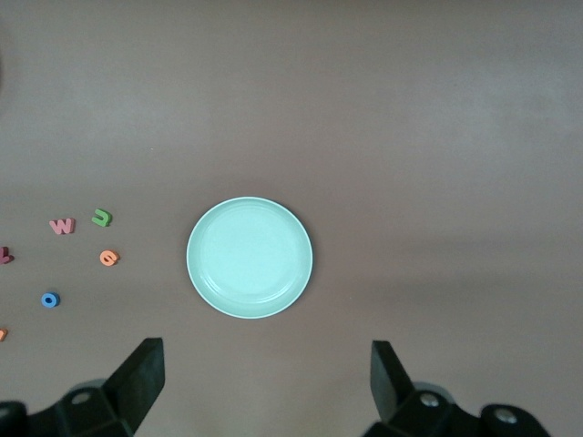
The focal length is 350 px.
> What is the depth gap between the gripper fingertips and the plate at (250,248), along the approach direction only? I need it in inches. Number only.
16.1
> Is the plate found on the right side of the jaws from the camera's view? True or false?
false
